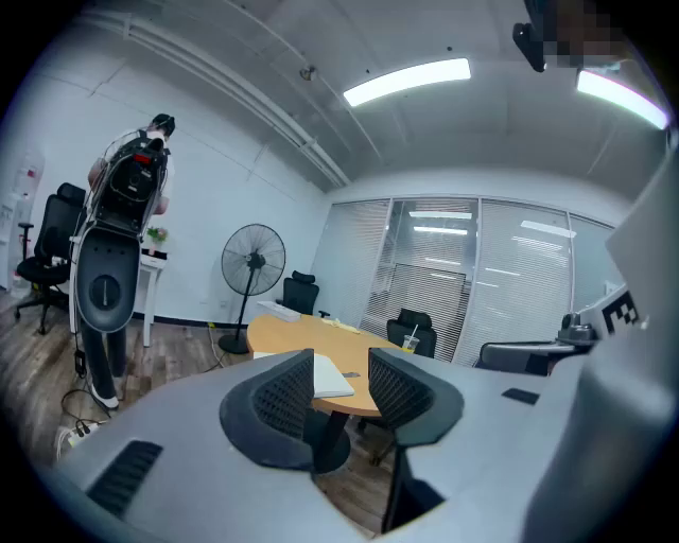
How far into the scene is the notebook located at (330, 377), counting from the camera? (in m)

Around 0.453 meters

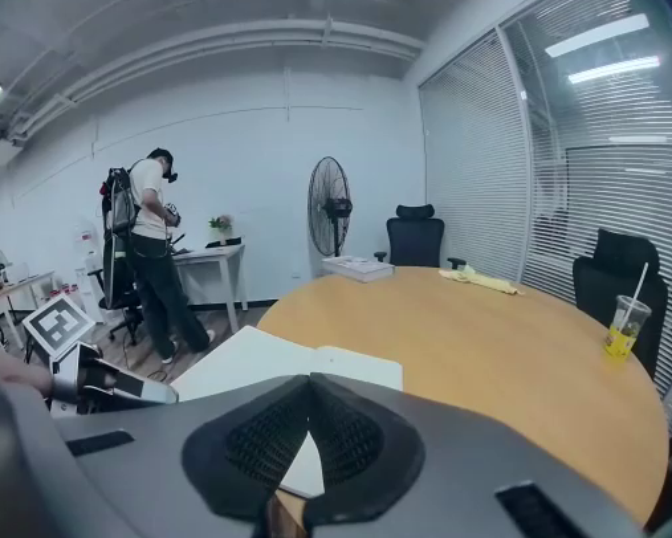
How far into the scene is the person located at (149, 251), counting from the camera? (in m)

Around 0.904 meters

